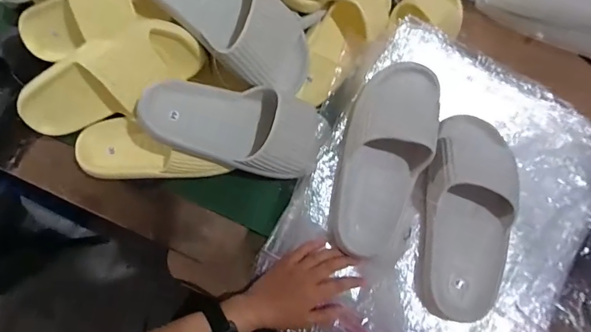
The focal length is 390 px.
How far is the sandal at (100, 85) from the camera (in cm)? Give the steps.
Endpoints: (30, 128), (186, 30)
True span ≈ 24.2 cm
Span in the image = √((186 − 30)² + (128 − 30)²) = 184 px
Depth = focal length × true span ÷ span in the image = 390 × 24.2 ÷ 184 = 51.3 cm
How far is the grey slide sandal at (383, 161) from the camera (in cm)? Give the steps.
Endpoints: (407, 62), (365, 259)
True span ≈ 26.4 cm
Span in the image = √((407 − 365)² + (259 − 62)²) = 201 px
Depth = focal length × true span ÷ span in the image = 390 × 26.4 ÷ 201 = 51.2 cm
